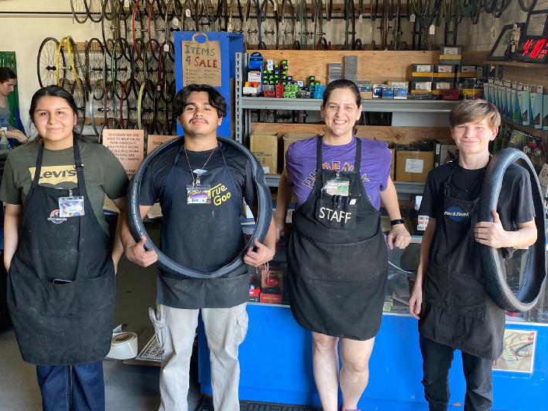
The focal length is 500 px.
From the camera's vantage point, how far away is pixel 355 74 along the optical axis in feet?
15.0

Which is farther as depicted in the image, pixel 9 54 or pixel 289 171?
pixel 9 54

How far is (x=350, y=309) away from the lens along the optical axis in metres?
2.12

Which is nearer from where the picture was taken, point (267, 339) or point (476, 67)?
point (267, 339)

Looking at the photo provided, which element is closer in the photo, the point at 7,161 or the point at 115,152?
the point at 7,161

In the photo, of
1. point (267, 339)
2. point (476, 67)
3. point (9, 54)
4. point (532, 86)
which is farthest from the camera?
point (9, 54)

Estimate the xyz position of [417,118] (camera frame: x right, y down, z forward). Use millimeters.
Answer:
(1343, -812, 4701)

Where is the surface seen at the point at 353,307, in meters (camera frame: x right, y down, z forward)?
(0.33, 0.43, 2.12)

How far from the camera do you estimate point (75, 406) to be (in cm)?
226

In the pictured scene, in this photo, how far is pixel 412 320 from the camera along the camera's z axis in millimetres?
2431

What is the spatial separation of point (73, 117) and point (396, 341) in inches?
71.1

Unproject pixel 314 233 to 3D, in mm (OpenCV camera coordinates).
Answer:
(166, 114, 2076)

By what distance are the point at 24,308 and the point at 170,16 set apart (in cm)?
566

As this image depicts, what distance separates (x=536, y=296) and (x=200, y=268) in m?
1.38

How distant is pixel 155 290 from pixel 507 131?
314cm

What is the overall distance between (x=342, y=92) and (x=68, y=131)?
111 centimetres

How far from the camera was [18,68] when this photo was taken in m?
7.31

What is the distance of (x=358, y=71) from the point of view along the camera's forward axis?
15.2 feet

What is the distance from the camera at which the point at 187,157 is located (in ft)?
6.87

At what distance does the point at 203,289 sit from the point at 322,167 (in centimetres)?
71

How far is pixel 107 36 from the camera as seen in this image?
7242mm

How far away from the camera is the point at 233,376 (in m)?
2.28

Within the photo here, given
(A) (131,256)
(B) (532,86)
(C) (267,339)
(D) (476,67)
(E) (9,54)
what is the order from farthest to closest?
1. (E) (9,54)
2. (D) (476,67)
3. (B) (532,86)
4. (C) (267,339)
5. (A) (131,256)
